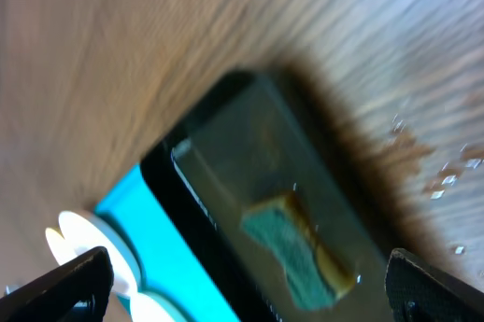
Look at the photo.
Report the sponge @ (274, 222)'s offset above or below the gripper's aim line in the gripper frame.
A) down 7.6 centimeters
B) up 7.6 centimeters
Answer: A)
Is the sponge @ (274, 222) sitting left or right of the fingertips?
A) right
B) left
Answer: A)
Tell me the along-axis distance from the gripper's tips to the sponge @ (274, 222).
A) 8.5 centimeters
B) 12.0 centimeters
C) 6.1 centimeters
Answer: B)
